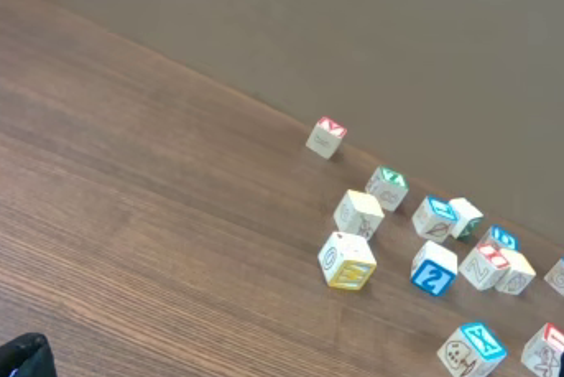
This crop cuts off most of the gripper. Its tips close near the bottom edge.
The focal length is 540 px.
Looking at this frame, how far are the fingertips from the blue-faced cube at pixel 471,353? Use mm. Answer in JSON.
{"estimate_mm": 313}

